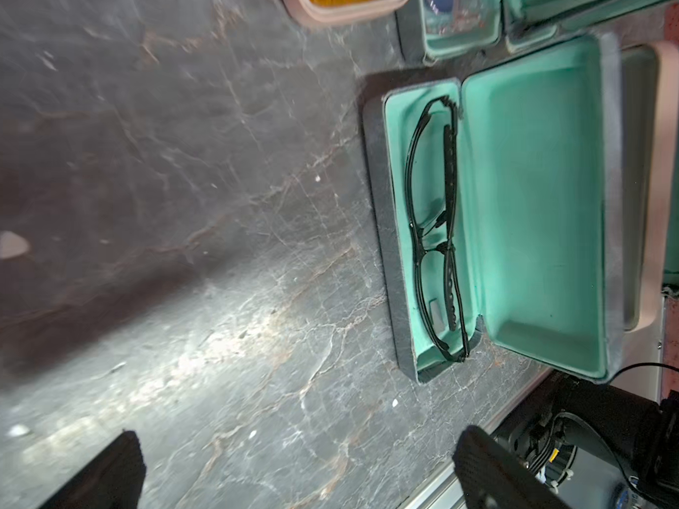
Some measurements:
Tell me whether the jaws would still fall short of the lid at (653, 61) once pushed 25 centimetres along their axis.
no

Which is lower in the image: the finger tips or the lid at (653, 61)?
In the image, the finger tips appear lower than the lid at (653, 61).

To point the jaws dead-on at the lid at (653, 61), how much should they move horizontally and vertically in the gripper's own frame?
The sideways and vertical offset from the gripper's axis to the lid at (653, 61) is 18.7 centimetres to the right and 9.4 centimetres up.

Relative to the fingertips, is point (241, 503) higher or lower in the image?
Point (241, 503) is lower in the image.

